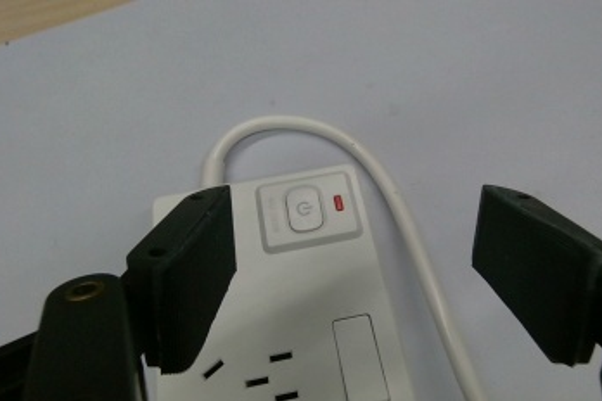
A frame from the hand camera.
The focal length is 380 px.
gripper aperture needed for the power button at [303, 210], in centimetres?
roughly 1.3 centimetres
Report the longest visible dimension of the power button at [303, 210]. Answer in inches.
I'd put the power button at [303, 210] at 0.7 inches.
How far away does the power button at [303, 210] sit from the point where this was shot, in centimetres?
Depth: 14.8 centimetres.
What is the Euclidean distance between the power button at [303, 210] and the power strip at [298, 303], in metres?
Estimated: 0.036 metres.
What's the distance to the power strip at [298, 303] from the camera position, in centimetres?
Roughly 13.6 centimetres from the viewpoint.
